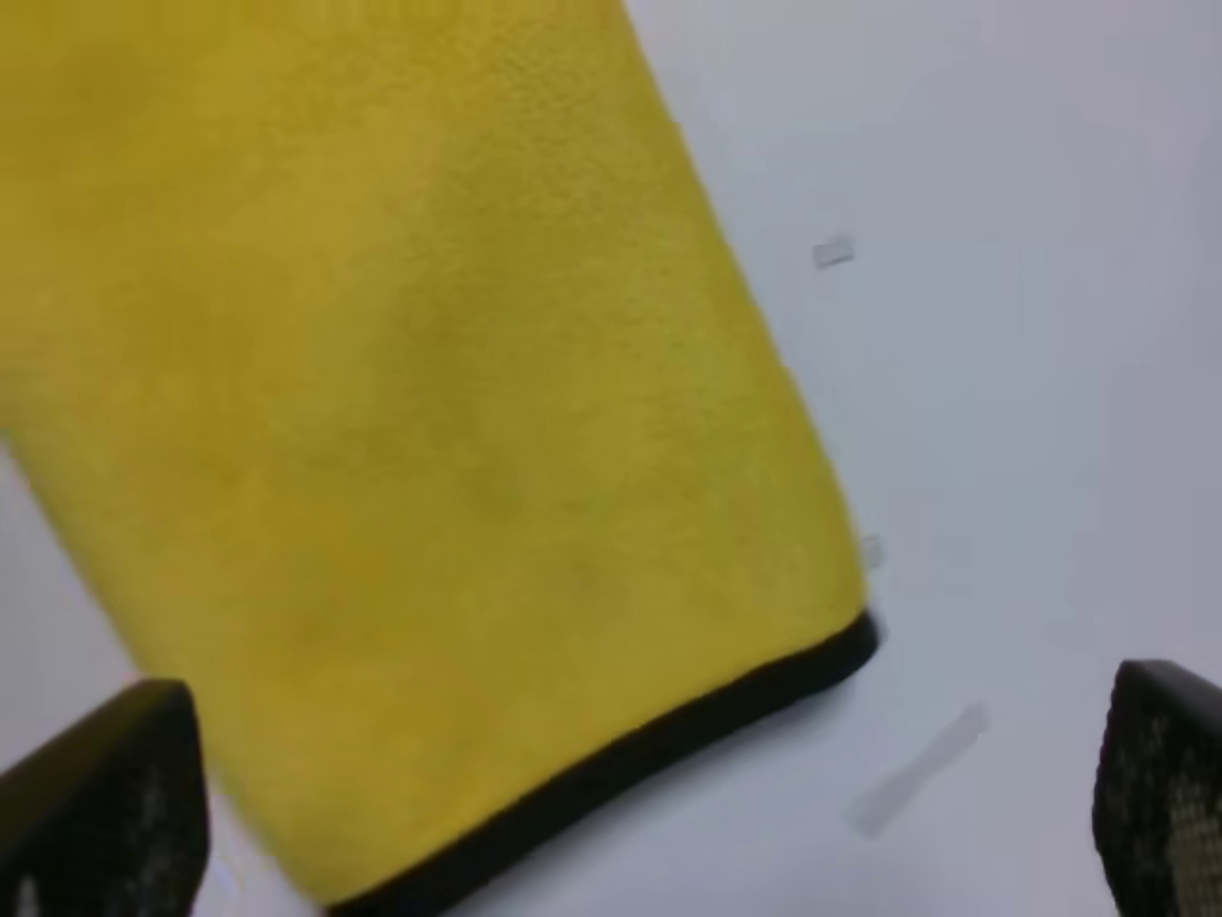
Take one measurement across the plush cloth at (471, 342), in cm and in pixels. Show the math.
True span: about 14.1 cm
Edges: (59, 530), (717, 231)
Span in the image = sqrt((717 - 59)^2 + (530 - 231)^2) = 723 px
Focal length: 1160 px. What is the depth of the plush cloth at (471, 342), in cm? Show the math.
Depth = focal length * true span / span in the image = 1160 * 14.1 / 723 = 22.6 cm
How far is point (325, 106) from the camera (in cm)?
22.1
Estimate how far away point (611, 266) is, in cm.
23.5
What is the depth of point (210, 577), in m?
0.218
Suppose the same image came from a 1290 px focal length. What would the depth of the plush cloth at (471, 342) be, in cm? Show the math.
Depth = focal length * true span / span in the image = 1290 * 14.1 / 723 = 25.2 cm
